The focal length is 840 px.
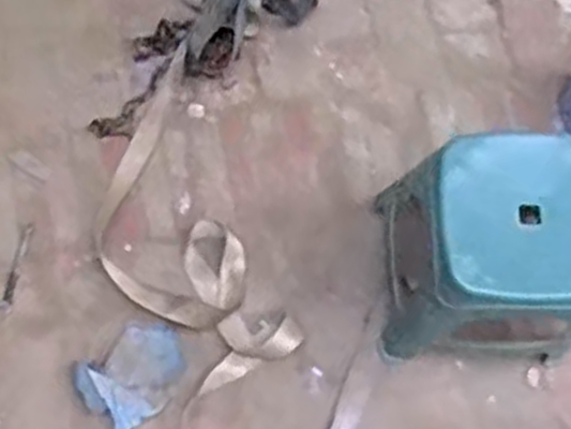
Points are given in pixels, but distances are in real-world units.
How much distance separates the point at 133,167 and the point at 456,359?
0.655m

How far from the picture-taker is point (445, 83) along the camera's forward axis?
5.325 feet

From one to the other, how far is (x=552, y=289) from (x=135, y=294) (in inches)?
27.01

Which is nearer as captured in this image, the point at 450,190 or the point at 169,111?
the point at 450,190

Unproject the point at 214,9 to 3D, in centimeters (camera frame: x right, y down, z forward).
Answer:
(-13.4, -38.1, 157.4)

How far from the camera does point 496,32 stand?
1657mm

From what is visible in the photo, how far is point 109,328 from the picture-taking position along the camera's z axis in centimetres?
145.5

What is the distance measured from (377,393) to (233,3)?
2.429 ft

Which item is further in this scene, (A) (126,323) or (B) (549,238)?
(A) (126,323)

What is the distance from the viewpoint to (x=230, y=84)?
63.00 inches

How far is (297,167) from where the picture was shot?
157.3cm

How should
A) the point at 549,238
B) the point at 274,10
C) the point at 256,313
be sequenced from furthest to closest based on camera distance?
1. the point at 274,10
2. the point at 256,313
3. the point at 549,238

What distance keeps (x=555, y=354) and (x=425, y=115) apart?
48.0 cm

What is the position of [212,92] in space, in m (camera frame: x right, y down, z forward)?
(-0.139, -0.229, 1.591)

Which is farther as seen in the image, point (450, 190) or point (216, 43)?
point (216, 43)

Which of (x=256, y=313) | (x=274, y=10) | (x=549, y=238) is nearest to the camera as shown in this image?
(x=549, y=238)

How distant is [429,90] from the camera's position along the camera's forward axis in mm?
1619

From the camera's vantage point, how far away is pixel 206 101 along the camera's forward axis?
1.588 meters

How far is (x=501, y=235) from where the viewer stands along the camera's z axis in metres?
1.184

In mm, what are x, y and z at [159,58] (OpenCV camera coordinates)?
(-242, -297, 1600)

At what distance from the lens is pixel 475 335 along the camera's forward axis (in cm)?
145.5

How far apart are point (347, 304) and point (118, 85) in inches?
23.25

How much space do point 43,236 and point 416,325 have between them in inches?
26.21
